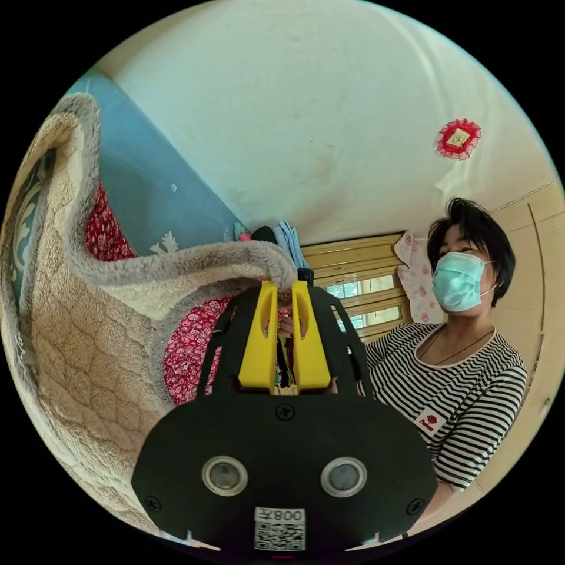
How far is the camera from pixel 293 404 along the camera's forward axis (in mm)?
49

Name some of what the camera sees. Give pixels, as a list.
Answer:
- floral cotton jacket (106, 329)

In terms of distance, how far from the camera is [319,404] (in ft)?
0.161
